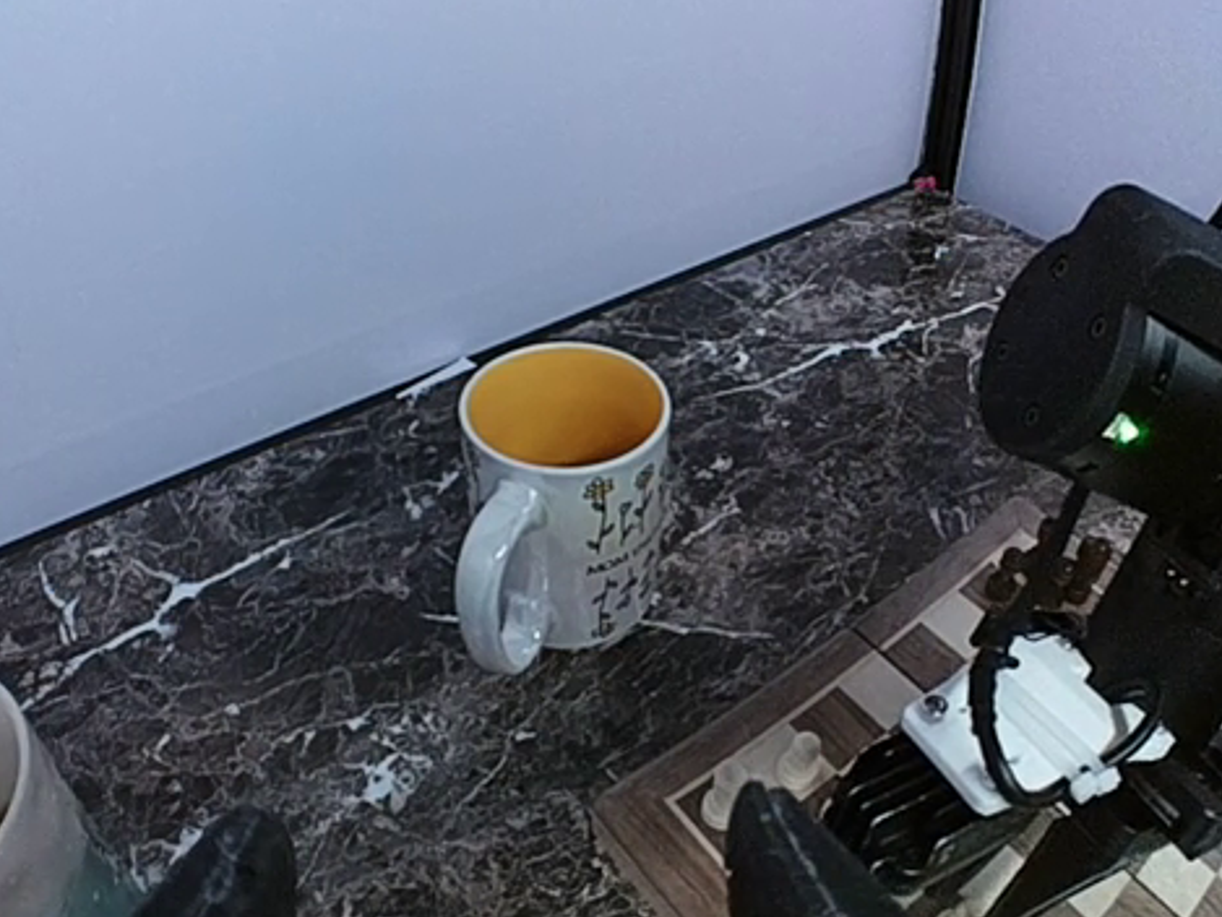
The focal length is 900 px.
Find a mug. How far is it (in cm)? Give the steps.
Pixel: (561, 418)
Opposite edges: (560, 648), (565, 343)
Size in pixels = sqrt((565 - 560)**2 + (648 - 343)**2) = 305 px
Actual size ~ 13.9 cm
Depth = focal length * actual size / size in pixels = 900 * 13.9 / 305 = 41.0 cm
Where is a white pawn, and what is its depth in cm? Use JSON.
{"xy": [801, 761], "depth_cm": 31.4}
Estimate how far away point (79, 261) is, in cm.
45.1
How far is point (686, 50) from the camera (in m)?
0.612
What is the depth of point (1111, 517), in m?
0.431
